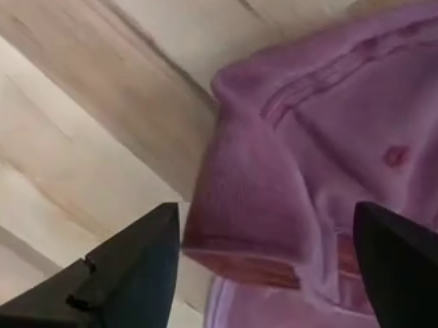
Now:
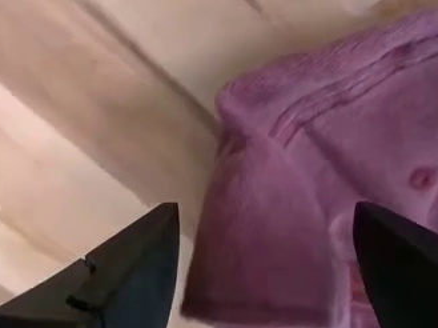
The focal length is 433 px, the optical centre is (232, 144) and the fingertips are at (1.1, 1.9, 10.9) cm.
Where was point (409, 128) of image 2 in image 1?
[381, 112]
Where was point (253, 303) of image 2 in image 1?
[240, 248]
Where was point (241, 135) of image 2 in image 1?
[236, 114]
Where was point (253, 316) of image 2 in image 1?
[244, 260]
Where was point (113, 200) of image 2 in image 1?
[131, 172]
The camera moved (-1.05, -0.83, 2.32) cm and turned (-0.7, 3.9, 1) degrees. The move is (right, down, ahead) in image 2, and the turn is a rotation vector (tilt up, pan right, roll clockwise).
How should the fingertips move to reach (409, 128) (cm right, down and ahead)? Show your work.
In image 1: (381, 112)
Lens distortion: small
With the camera's turn undone = (381, 112) rotated by (0.7, -3.9, -1) degrees = (348, 105)
Shift in x = 348 - 409 = -61 px
Pixels from centre = 348 - 232 = 116 px
Depth = (focal length × move right - pixels from centre × move ahead) / shift = (433 × (-1.05) - 116 × 2.32) / (-61) = (-454.65 - 269.12) / (-61) = -723.77 / (-61) = 11.9 cm
Right of the camera = (x - centre x) × depth / focal length = (409 - 232) × 11.9 / 433 = 4.9 cm
Down from the camera = (y - centre y) × depth / focal length = (128 - 144) × 11.9 / 433 = -0.4 cm
From the fingertips = (right, down, depth) - fingertips = (4.9, -0.4, 11.9) - (1.1, 1.9, 10.9) = (3.8, -2.3, 1.0) cm
Between the fingers? no
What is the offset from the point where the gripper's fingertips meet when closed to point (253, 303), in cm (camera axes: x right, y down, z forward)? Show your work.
In image 1: (240, 248)
Lens distortion: small
With the camera's turn undone = (240, 248) rotated by (0.7, -3.9, -1) degrees = (212, 243)
Shift in y = 243 - 303 = -60 px
Pixels from centre = 243 - 144 = 99 px
Depth = (focal length × move down - pixels from centre × move ahead) / shift = (433 × (-0.83) - 99 × 2.32) / (-60) = (-359.39 - 229.68) / (-60) = -589.07 / (-60) = 9.8 cm
Right of the camera = (x - centre x) × depth / focal length = (253 - 232) × 9.8 / 433 = 0.5 cm
Down from the camera = (y - centre y) × depth / focal length = (303 - 144) × 9.8 / 433 = 3.6 cm
From the fingertips = (right, down, depth) - fingertips = (0.5, 3.6, 9.8) - (1.1, 1.9, 10.9) = (-0.6, 1.7, -1.1) cm
Between the fingers? maybe
